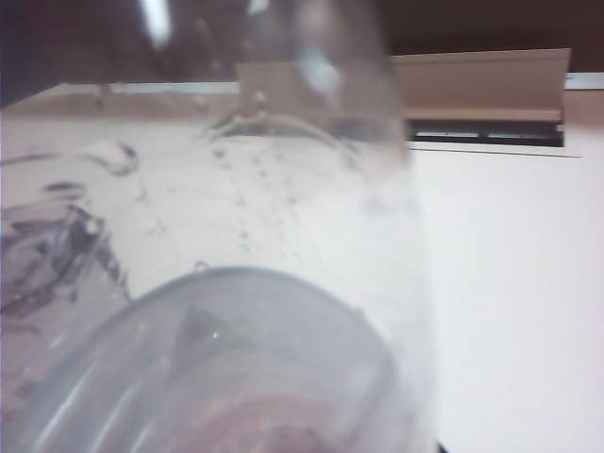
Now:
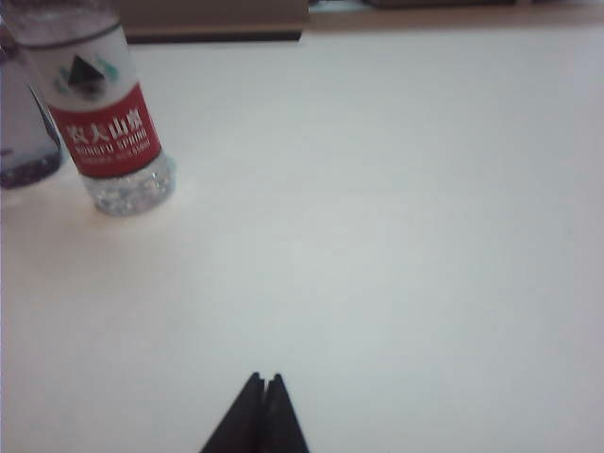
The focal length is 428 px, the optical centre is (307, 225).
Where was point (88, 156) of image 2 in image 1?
out of view
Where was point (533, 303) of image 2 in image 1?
out of view
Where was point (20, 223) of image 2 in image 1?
out of view
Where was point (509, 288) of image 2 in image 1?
out of view
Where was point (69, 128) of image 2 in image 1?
out of view
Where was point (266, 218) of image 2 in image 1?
out of view
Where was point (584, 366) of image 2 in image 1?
out of view
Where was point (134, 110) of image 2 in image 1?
out of view
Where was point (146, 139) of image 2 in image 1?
out of view
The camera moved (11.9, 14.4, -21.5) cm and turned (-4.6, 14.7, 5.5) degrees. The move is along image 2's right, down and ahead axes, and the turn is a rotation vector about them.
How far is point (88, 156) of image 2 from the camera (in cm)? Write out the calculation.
Same point in image 1: out of view, so can't triangulate
Estimated depth ~ 29.4 cm
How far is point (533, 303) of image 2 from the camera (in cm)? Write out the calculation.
Same point in image 1: out of view, so can't triangulate
Estimated depth ~ 24.0 cm
